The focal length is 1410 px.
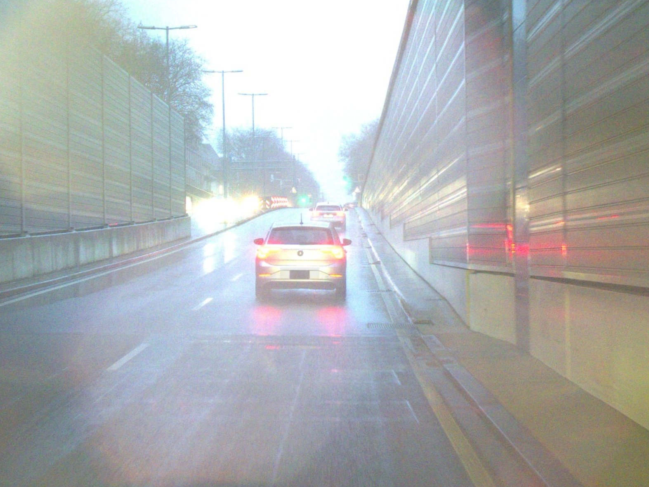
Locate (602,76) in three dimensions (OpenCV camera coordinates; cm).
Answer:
(228, -136, 1164)

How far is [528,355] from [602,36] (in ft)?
16.3

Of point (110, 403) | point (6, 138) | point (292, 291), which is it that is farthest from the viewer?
point (6, 138)

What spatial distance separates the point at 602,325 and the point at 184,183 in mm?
43688

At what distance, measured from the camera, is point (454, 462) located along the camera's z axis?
9.14 m

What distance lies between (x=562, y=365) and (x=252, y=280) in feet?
38.2

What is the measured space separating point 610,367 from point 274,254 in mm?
14296

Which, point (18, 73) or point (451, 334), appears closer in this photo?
point (451, 334)

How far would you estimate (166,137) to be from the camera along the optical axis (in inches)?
1959

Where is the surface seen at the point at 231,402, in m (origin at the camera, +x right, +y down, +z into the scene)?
(-0.79, 1.34, 11.95)

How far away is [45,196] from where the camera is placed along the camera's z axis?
3045 cm

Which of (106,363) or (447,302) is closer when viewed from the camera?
(106,363)

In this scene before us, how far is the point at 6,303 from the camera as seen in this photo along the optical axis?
23.3m

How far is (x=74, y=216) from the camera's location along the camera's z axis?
3349 cm

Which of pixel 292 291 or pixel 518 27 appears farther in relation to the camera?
pixel 292 291

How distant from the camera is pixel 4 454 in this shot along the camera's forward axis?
30.1 ft

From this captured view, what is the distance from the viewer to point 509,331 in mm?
17481

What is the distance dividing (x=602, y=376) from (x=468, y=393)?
146 centimetres

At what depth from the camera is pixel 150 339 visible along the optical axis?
17891 millimetres

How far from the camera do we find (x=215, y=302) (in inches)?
987

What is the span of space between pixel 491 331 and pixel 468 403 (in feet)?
19.9

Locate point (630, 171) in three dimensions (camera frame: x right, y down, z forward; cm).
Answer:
(229, -53, 1061)

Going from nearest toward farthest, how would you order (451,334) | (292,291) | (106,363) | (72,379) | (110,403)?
(110,403) → (72,379) → (106,363) → (451,334) → (292,291)
